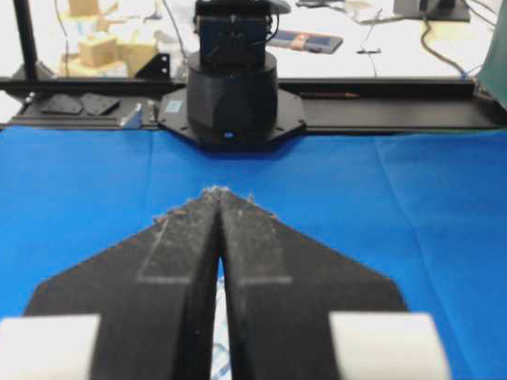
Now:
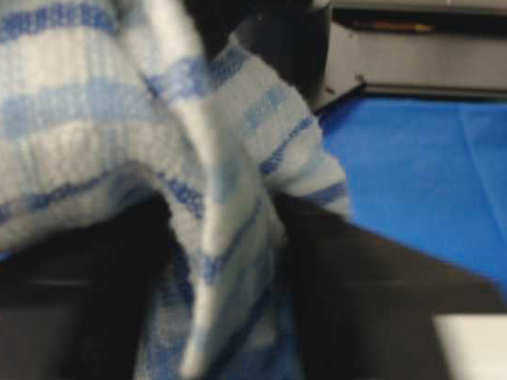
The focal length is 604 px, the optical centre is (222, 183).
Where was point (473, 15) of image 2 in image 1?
[389, 84]
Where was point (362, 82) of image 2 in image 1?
[303, 124]
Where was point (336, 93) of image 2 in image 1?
[284, 130]
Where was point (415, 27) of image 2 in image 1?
[345, 94]
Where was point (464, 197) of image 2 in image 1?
[376, 190]
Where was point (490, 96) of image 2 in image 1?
[399, 132]
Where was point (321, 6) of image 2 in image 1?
[269, 69]
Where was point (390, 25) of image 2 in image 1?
[327, 93]
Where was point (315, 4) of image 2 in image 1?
[265, 68]
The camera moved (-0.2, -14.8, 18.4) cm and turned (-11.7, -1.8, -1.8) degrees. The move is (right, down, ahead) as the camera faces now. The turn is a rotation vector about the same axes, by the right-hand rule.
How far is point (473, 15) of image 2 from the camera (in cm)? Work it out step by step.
In image 1: (389, 84)
Lens distortion: small
Without the rotation = (389, 84) rotated by (11.7, 1.8, 1.8) degrees = (425, -44)
Shift in y = -44 − 15 = -59 px
Pixels from centre = -44 − 183 = -227 px
Depth = (focal length × move down − pixels from centre × move ahead) ÷ shift = (604 × (-14.8) − (-227) × 18.4) ÷ (-59) = (-8939.2 − (-4176.8)) ÷ (-59) = -4762.4 ÷ (-59) = 80.7 cm
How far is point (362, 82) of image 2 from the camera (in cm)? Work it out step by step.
In image 1: (303, 124)
Lens distortion: small
Without the rotation = (303, 124) rotated by (11.7, 1.8, 1.8) degrees = (330, -2)
Shift in y = -2 − 82 = -84 px
Pixels from centre = -2 − 183 = -185 px
Depth = (focal length × move down − pixels from centre × move ahead) ÷ shift = (604 × (-14.8) − (-185) × 18.4) ÷ (-84) = (-8939.2 − (-3404)) ÷ (-84) = -5535.2 ÷ (-84) = 65.9 cm
